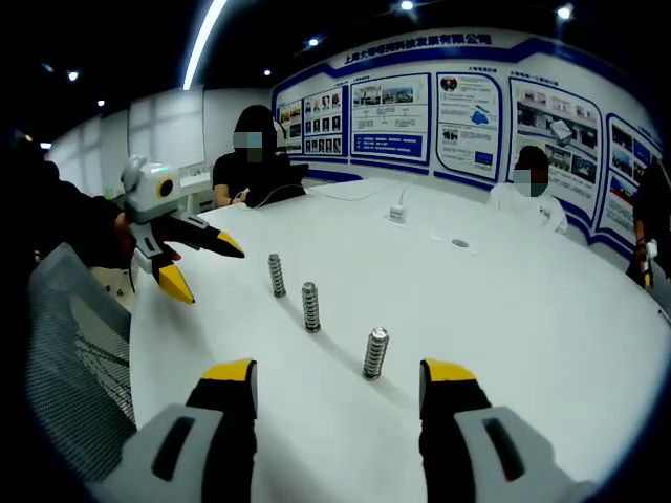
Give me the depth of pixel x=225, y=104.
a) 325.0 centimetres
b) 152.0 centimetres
a
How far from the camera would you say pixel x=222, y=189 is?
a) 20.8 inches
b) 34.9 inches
b
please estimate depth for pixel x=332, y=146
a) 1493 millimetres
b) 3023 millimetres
b
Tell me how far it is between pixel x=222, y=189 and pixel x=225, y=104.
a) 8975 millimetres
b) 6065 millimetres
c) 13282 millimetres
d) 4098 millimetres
d
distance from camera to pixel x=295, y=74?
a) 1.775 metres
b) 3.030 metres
b
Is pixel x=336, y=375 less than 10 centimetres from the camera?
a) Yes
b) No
b
